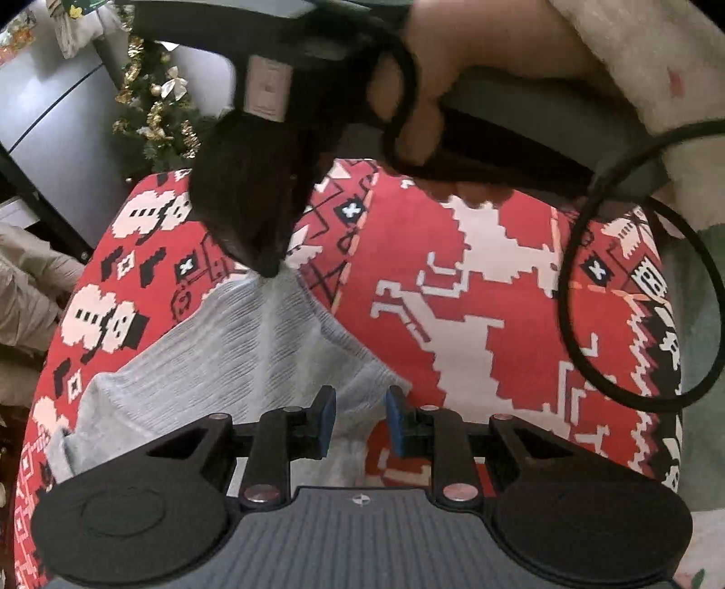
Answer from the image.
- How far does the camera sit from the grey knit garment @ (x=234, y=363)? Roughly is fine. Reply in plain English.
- Seen from the camera, the grey knit garment @ (x=234, y=363) lies at a depth of 0.20 meters.
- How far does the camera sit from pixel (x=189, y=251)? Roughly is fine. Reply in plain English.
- In this image, the depth of pixel (x=189, y=251) is roughly 0.26 meters.
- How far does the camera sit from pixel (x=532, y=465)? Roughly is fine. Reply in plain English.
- From where the picture was taken, pixel (x=532, y=465) is about 0.06 meters away.
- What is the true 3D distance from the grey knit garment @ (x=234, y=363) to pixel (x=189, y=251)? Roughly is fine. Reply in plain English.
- Measured in 3D, the distance from the grey knit garment @ (x=234, y=363) to pixel (x=189, y=251) is 0.12 meters.
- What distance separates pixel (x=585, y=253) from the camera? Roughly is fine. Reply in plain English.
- Pixel (x=585, y=253) appears at a camera distance of 0.21 meters.
